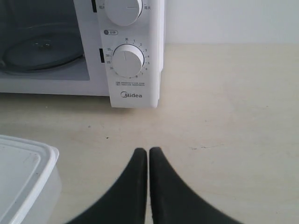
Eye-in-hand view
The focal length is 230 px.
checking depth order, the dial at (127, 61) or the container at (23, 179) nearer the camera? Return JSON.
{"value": "container"}

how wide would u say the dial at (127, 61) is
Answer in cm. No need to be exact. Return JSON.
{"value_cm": 4}

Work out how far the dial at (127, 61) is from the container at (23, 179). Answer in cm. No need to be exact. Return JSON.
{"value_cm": 19}

